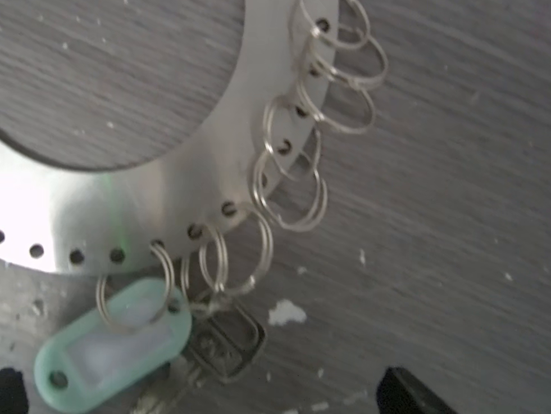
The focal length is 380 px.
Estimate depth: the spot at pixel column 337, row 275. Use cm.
11.9 cm
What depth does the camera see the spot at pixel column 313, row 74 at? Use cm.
11.1 cm
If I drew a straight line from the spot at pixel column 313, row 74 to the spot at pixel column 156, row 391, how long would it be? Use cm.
9.8 cm
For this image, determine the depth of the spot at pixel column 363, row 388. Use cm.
12.5 cm
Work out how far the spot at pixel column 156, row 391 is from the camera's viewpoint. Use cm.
11.1 cm
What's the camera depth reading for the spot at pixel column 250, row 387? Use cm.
11.7 cm
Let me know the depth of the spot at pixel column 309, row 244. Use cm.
11.7 cm
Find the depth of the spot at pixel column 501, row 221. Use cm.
12.9 cm
